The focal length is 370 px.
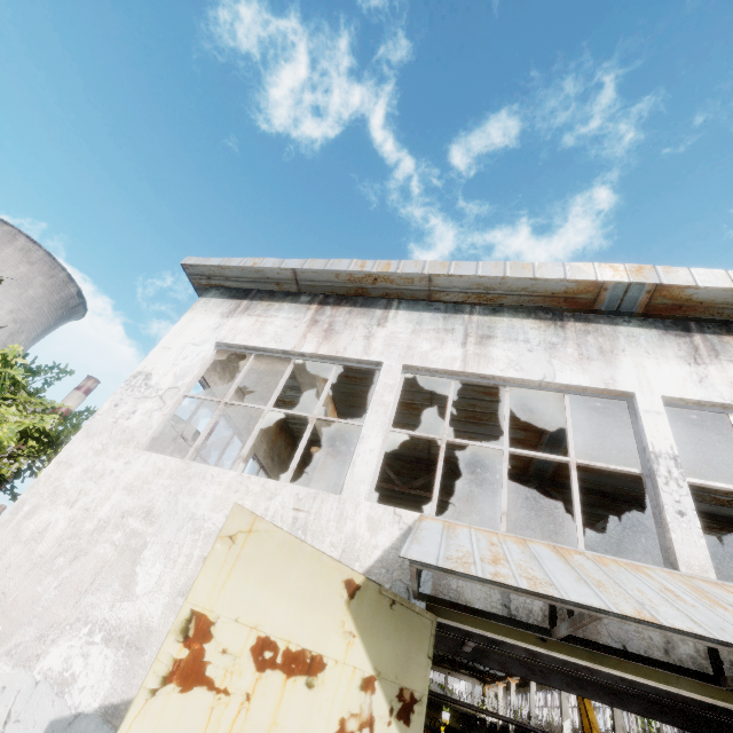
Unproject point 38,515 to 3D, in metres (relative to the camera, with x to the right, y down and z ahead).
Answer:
(-4.97, 2.26, 5.55)

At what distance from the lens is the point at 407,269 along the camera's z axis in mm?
7742

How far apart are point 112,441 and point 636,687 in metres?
7.94

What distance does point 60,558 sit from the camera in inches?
200

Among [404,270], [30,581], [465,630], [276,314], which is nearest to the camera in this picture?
[465,630]

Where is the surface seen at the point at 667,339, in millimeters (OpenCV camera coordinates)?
(5294, -474, 6453)

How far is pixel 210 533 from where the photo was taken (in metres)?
5.07

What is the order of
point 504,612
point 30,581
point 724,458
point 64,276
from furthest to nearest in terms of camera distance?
point 64,276
point 724,458
point 30,581
point 504,612

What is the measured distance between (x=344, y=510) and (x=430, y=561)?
2.21 m

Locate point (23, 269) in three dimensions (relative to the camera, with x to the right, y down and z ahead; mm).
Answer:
(-58057, -16380, 62031)

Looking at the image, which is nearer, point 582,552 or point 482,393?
point 582,552

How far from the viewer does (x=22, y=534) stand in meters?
5.38

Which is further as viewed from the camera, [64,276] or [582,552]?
[64,276]

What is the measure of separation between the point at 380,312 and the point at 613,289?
4435mm

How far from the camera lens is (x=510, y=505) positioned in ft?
47.1

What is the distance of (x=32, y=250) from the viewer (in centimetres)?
6284

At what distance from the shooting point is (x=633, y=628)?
152 inches

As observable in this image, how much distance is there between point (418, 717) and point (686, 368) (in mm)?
6308

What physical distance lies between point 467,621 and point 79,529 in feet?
17.9

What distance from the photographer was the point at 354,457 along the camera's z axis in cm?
560

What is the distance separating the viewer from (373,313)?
7887mm

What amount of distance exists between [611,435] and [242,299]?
33.4 feet

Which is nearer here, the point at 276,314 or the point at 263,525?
the point at 263,525
